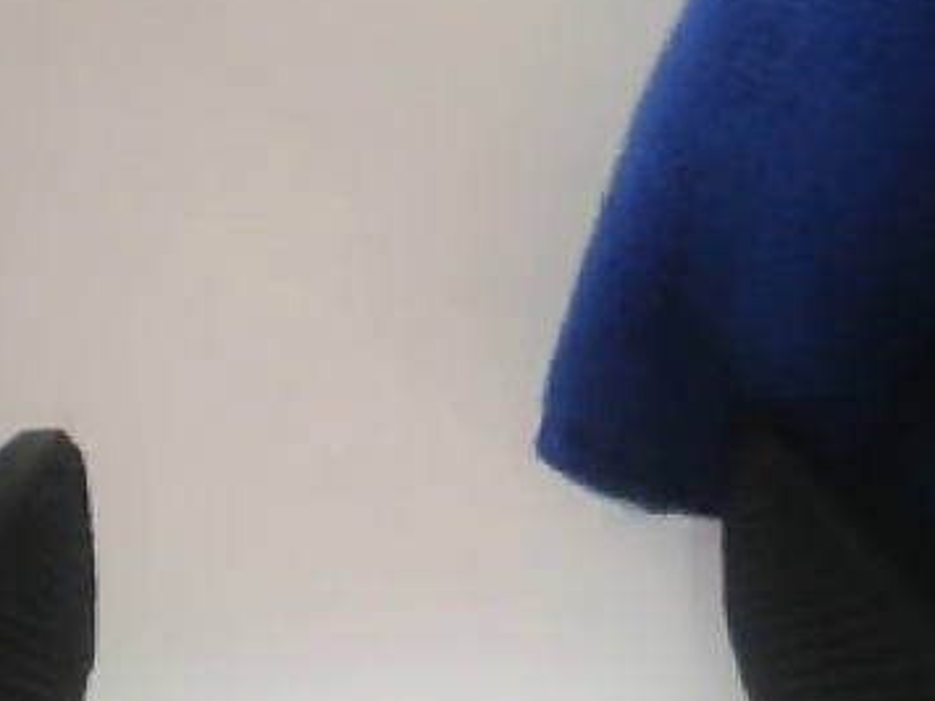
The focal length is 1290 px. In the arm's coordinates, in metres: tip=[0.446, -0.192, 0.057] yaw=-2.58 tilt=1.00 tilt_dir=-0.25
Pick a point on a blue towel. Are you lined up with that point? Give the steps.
Blue towel: at (915, 219)
Going straight down, the gripper lands at: (695, 530)
Offset right in the picture ≈ 0.042 m
Offset up in the picture ≈ 0.025 m
Picture right, in the arm's axes = (cos(yaw), sin(yaw)) = (cos(-2.58), sin(-2.58)) = (-0.846, -0.533)
Picture up, in the arm's axes = (-sin(yaw), cos(yaw)) = (0.533, -0.846)
Move = offset right * picture right + offset up * picture up = 0.042 * (-0.846, -0.533) + 0.025 * (0.533, -0.846) = (-0.022, -0.044) m
Goal = tip + move = (0.446, -0.192) + (-0.022, -0.044) = (0.424, -0.236) m
Distance to move = sqrt((-0.022)^2 + (-0.044)^2) = 0.049 m
Lined up (within 0.02 m)? 0.049 >= 0.02, so no
